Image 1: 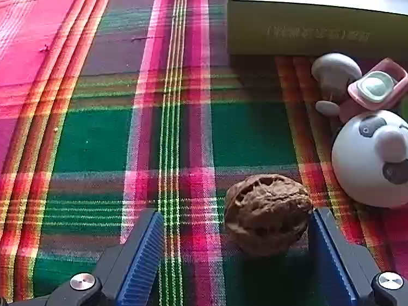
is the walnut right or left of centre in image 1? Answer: right
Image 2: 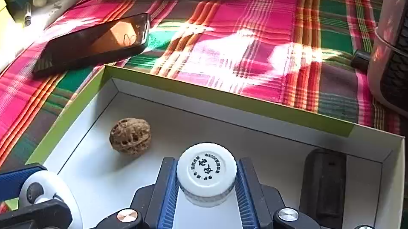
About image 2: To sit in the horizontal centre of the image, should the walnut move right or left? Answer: right
